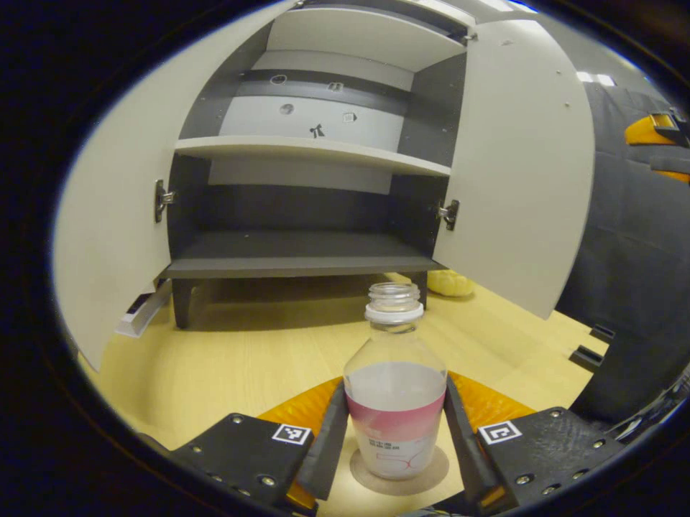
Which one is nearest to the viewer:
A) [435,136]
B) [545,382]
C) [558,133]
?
[558,133]

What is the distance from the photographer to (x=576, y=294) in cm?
52.7

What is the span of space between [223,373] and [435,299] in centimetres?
44.4

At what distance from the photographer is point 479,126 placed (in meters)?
0.291

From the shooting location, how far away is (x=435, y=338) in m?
0.336

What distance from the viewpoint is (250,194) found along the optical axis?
54.6cm

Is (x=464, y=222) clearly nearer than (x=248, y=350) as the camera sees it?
No

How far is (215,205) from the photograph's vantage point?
0.530m

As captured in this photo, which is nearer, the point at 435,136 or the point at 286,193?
the point at 435,136

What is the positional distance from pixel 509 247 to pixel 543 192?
10.2cm

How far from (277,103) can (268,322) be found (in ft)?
1.989

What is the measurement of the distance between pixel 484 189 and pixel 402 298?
0.304 meters

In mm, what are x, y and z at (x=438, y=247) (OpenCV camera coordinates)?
(178, -25, 411)

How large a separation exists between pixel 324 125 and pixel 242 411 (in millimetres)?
699

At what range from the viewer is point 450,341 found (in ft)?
1.073

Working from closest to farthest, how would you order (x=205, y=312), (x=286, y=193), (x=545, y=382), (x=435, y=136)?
1. (x=545, y=382)
2. (x=205, y=312)
3. (x=435, y=136)
4. (x=286, y=193)

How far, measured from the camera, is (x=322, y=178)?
1.882 ft

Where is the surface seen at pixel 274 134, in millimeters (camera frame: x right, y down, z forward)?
(-207, -372, 515)

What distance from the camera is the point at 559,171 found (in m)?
0.168

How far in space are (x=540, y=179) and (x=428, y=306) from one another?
0.351 meters

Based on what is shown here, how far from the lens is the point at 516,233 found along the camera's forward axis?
9.70 inches

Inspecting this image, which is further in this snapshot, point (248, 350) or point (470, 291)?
point (470, 291)

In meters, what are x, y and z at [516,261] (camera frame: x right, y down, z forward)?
(0.230, 0.003, 0.248)
